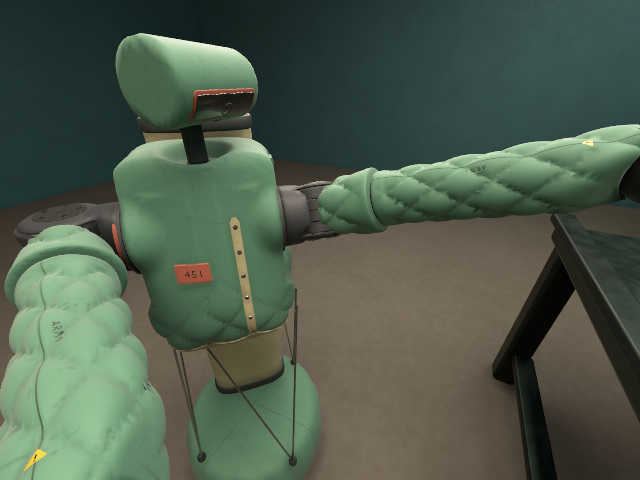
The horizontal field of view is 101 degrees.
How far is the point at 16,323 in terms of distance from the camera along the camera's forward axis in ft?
0.924

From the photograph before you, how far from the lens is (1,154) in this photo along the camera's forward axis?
309.2 cm

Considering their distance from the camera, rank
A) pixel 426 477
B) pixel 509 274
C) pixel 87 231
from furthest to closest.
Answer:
pixel 509 274 > pixel 426 477 > pixel 87 231

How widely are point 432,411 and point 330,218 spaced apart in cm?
119.8

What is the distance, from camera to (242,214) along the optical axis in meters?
0.526

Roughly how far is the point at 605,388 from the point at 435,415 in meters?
0.912

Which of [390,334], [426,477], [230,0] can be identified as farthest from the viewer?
[230,0]

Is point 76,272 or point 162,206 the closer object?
point 76,272

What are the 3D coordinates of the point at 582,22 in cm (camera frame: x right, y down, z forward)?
(277.4, -229.8, 280.2)

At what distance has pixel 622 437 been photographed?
1149 millimetres

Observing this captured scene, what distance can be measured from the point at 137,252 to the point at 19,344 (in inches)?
8.99

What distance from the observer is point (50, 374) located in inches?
8.52

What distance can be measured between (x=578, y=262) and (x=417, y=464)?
3.143ft

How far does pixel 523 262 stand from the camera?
2.273 m

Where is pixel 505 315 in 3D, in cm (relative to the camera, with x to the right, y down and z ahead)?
(122.6, 49.9, 175.3)

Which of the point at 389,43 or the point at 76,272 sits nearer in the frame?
the point at 76,272

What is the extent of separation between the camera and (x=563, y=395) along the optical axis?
130.4 centimetres

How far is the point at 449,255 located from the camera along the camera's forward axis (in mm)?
2364

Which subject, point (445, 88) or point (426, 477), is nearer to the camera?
point (426, 477)

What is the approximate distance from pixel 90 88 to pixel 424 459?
534.8cm

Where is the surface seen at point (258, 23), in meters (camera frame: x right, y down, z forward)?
(-1.001, -3.524, 4.316)

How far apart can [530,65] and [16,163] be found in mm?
6259

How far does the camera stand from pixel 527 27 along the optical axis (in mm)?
2996
